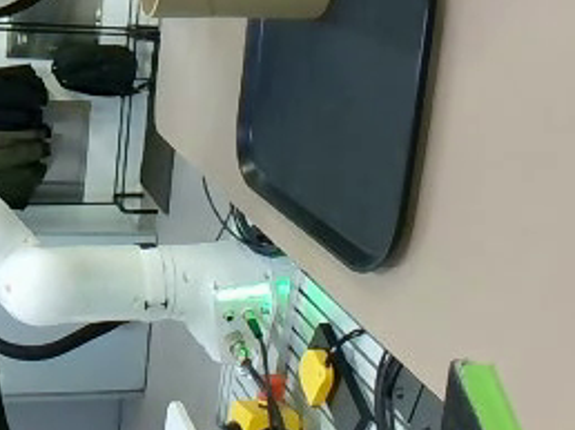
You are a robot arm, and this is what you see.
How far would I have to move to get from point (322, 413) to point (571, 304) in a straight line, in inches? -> The distance is about 25.4in.
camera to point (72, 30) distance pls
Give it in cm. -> Roughly 423.6cm from the viewpoint.
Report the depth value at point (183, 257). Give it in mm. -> Depth: 1124mm.
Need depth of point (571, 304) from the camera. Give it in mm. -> I'd estimate 434mm.
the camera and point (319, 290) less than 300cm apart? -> yes
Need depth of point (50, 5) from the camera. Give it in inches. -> It's about 164.0in away.
